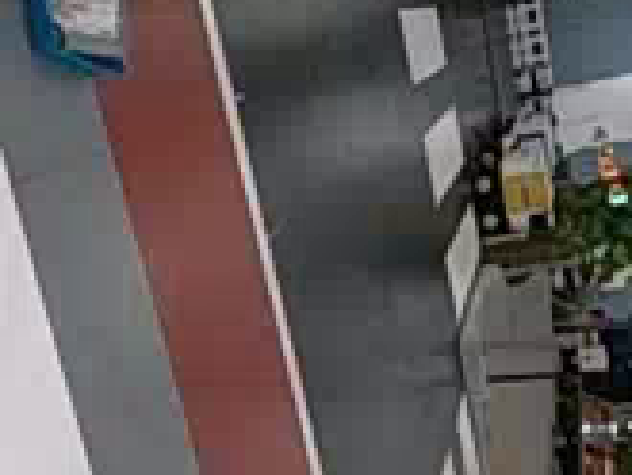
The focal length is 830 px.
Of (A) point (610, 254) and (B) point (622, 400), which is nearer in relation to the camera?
(A) point (610, 254)

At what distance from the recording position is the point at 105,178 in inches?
80.76

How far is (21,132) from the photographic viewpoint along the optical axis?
173.4cm

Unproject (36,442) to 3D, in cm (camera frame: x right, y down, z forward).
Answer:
(-14.7, 10.8, 41.5)

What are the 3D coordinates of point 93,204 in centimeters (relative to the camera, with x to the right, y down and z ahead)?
(-54.2, -8.2, 197.8)

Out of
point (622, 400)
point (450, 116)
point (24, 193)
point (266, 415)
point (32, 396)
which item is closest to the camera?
point (32, 396)

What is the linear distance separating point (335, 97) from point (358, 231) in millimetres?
692

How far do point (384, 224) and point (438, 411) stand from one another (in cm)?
143.1

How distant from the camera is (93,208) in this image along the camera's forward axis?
1976 mm

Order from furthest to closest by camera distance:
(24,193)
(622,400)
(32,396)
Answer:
(622,400) → (24,193) → (32,396)

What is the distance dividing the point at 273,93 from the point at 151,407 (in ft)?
5.611

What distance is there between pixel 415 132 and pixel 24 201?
194.66 inches

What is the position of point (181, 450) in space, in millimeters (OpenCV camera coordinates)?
(-365, 580, 2215)

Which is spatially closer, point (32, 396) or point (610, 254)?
point (32, 396)

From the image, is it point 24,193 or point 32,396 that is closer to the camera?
point 32,396

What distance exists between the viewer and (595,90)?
13.355 m

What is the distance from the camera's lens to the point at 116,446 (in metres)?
1.907

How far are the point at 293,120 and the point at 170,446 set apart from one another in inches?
71.74

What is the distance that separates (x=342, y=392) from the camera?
12.220ft

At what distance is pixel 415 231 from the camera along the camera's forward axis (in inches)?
228.87

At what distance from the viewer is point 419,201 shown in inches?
242.90

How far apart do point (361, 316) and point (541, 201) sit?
15.817 ft

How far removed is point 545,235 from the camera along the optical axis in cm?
873.5
